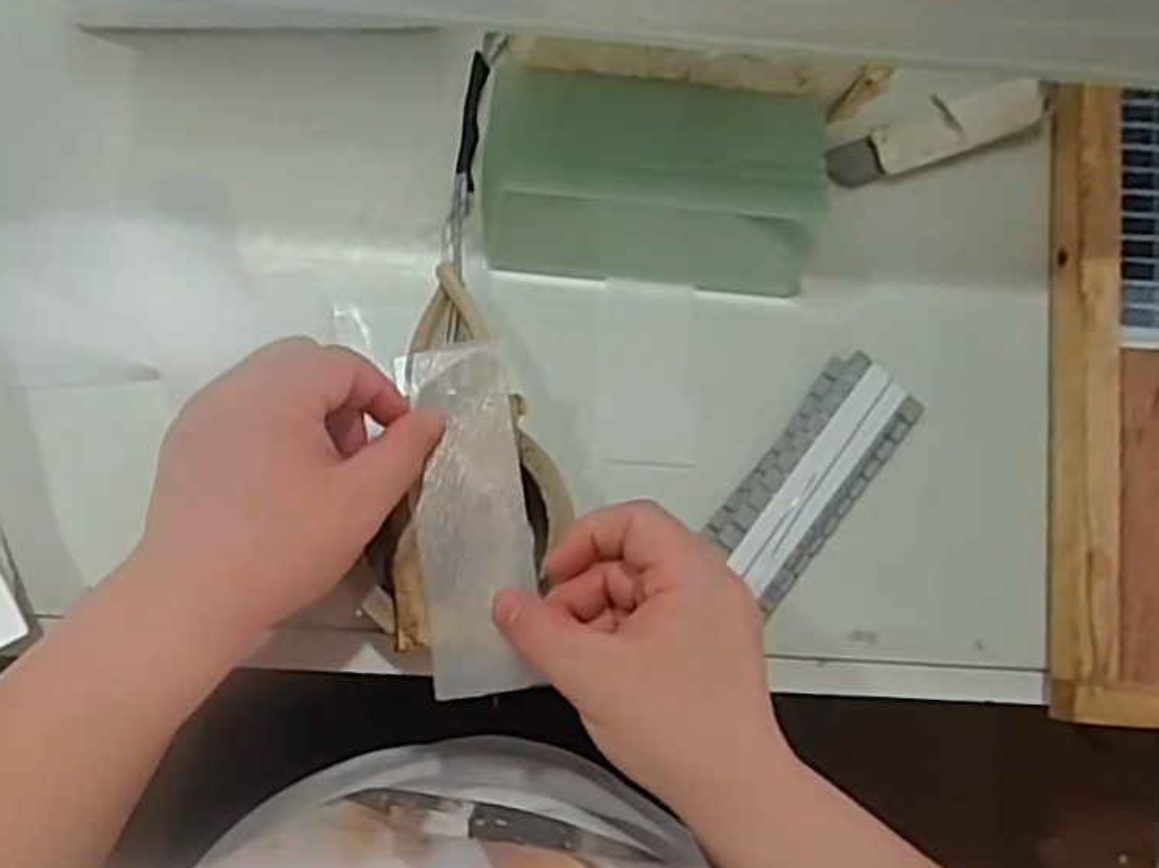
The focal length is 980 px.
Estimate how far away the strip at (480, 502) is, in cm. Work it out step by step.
Opposite edges: (446, 349), (494, 695)
Actual size ≈ 13.5 cm
Apparent size = √((494 − 446)² + (695 − 349)²) = 349 px
Depth = focal length × actual size / apparent size = 980 × 13.5 / 349 = 37.9 cm
